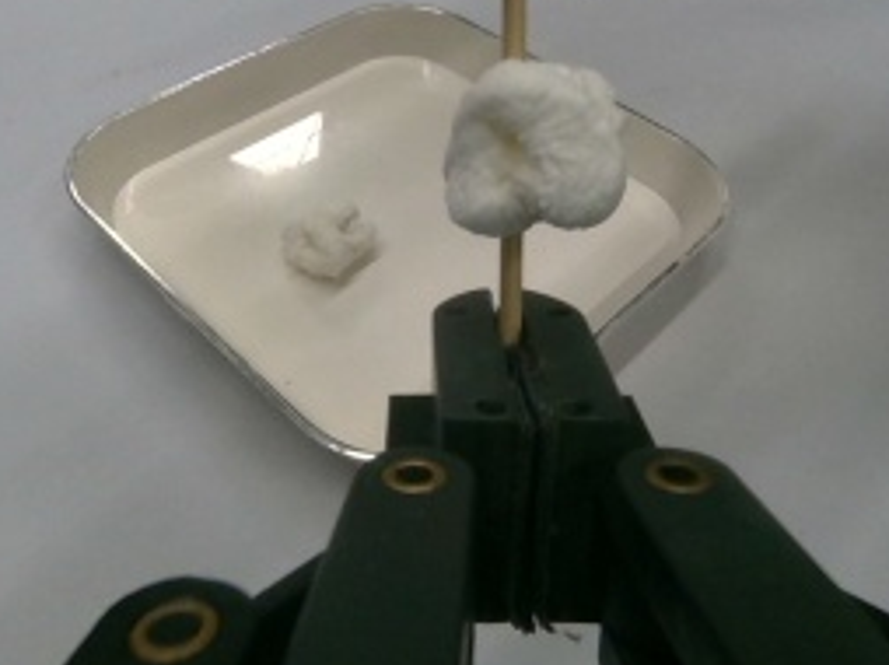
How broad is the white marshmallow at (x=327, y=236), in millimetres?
Best guess: 25 mm.
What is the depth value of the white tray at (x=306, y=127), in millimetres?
The white tray at (x=306, y=127) sits about 254 mm away.
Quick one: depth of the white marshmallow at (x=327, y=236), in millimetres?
Roughly 202 mm.
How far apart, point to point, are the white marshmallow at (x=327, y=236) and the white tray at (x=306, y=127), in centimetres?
Estimated: 6.8 cm.
